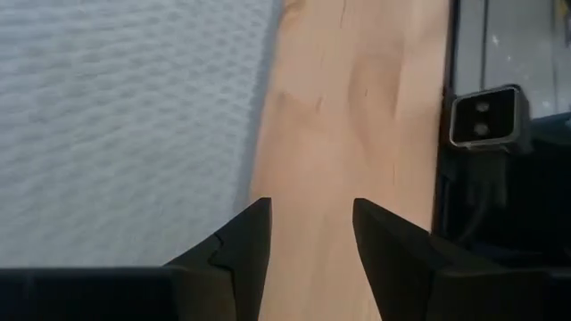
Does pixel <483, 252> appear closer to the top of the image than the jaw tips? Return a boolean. False
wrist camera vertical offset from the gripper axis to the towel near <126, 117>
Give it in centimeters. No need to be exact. up 3
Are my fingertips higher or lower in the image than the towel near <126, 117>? Lower
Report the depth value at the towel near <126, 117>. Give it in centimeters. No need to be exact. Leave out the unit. 11
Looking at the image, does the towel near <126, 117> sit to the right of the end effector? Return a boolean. False
